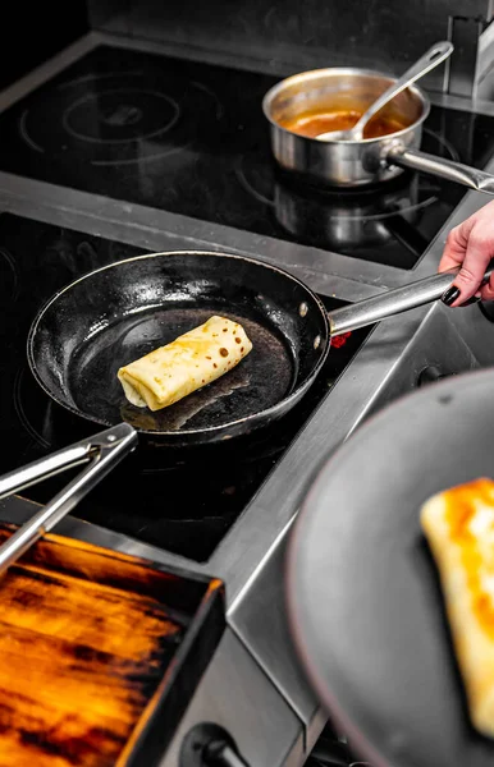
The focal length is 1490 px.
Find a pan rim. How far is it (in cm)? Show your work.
Pixel: (190, 431)
Edges: (26, 344), (328, 349)
Apparent span = sqrt((328 - 26)**2 + (349 - 344)**2) = 302 px
Actual span ~ 24.4 cm
Distance from the camera = focal length * actual span / apparent span = 1490 * 24.4 / 302 = 120.4 cm
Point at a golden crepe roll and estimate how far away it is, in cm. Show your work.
Pixel: (184, 363)
Edges: (126, 395), (245, 333)
Apparent span = sqrt((245 - 126)**2 + (395 - 333)**2) = 134 px
Actual span ~ 11.5 cm
Distance from the camera = focal length * actual span / apparent span = 1490 * 11.5 / 134 = 127.9 cm
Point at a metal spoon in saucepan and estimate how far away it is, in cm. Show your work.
Pixel: (393, 91)
Edges: (318, 139), (451, 44)
Apparent span = sqrt((451 - 318)**2 + (139 - 44)**2) = 163 px
Actual span ~ 17.6 cm
Distance from the camera = focal length * actual span / apparent span = 1490 * 17.6 / 163 = 160.9 cm
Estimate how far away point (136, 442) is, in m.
1.17
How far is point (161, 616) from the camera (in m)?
1.10
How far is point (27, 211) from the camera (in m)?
1.57
